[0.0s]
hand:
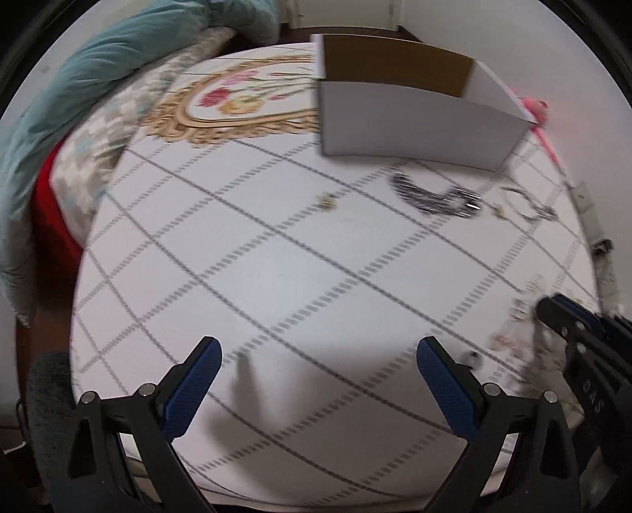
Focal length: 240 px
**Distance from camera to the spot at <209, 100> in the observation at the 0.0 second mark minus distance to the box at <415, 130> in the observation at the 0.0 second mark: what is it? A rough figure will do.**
Around 3 in deeper.

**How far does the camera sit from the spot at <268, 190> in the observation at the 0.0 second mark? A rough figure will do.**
It's about 7 in away.

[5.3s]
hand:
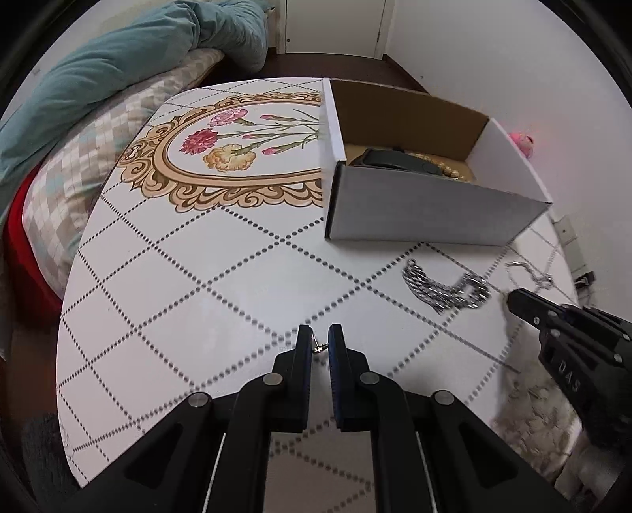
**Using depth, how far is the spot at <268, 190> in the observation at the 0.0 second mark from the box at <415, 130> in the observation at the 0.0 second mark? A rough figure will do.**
Just about 5 in.

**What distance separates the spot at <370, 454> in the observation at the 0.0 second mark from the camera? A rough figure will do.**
Maybe 4 in.

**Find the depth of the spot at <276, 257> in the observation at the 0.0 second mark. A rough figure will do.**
About 6 in.

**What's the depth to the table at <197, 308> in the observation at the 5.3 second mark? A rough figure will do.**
It's about 6 in away.

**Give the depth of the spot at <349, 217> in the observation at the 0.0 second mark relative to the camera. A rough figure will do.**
The depth is 6 in.

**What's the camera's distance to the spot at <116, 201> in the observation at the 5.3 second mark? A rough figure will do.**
I'd say 7 in.

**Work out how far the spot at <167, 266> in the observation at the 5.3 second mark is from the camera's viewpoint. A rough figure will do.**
6 in or so.

